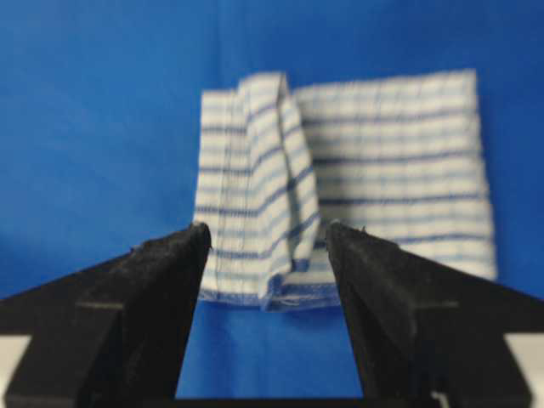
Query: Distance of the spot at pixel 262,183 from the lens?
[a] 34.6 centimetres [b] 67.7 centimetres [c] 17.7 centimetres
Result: a
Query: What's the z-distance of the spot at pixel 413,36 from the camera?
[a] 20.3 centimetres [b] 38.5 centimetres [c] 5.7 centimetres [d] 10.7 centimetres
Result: b
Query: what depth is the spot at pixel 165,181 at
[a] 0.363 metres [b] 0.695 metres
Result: a
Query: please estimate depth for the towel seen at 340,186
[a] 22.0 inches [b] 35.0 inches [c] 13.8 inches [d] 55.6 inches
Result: c
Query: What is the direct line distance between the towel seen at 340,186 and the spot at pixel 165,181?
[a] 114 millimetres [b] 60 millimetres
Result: a
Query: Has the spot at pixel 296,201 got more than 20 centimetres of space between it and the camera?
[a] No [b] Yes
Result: b
